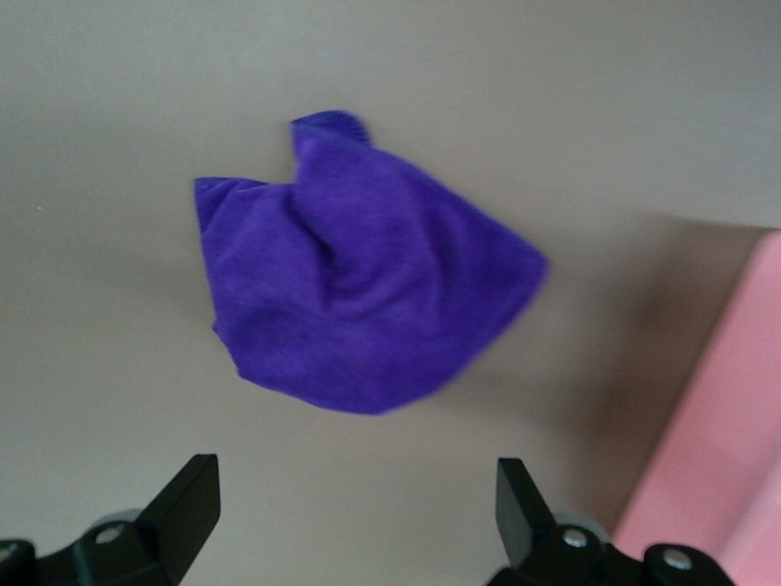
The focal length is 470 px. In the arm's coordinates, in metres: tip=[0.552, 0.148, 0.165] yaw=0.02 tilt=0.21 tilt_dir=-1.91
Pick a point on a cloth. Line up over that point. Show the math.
Cloth: pixel (354, 293)
Spot straight below the gripper: (390, 319)
Offset right in the picture ≈ -0.021 m
Offset up in the picture ≈ 0.020 m
Picture right, in the arm's axes = (cos(yaw), sin(yaw)) = (cos(0.02), sin(0.02)) = (1.000, 0.020)
Picture up, in the arm's axes = (-sin(yaw), cos(yaw)) = (-0.020, 1.000)
Move = offset right · picture right + offset up · picture up = -0.021 · (1.000, 0.020) + 0.020 · (-0.020, 1.000) = (-0.021, 0.020) m
Goal = tip + move = (0.552, 0.148) + (-0.021, 0.020) = (0.531, 0.168) m
Length of the move = √((-0.021)² + 0.020²) = 0.029 m
Lined up before moving (within 0.02 m)? 0.029 ≥ 0.02, so no
